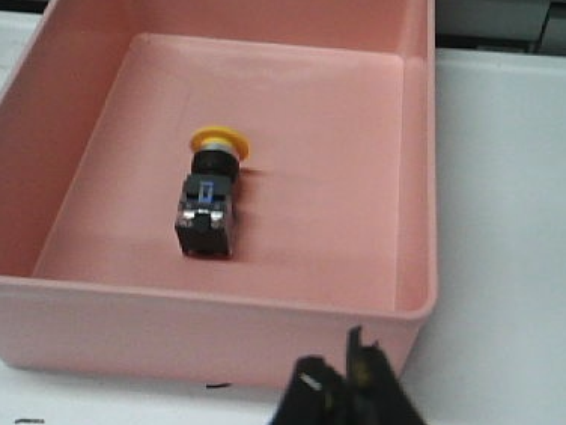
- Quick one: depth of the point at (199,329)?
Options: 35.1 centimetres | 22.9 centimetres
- 35.1 centimetres
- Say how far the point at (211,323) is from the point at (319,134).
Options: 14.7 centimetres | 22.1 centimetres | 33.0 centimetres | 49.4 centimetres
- 22.1 centimetres
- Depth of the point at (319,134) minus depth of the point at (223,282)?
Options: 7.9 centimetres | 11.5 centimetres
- 7.9 centimetres
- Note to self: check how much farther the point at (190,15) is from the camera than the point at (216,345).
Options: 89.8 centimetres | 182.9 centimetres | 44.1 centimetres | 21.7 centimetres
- 21.7 centimetres
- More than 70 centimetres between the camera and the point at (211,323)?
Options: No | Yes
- No
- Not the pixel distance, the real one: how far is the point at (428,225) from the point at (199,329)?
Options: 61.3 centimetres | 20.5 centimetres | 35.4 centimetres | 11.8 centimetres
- 11.8 centimetres
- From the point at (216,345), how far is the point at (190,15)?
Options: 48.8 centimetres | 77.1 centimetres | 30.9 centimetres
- 30.9 centimetres
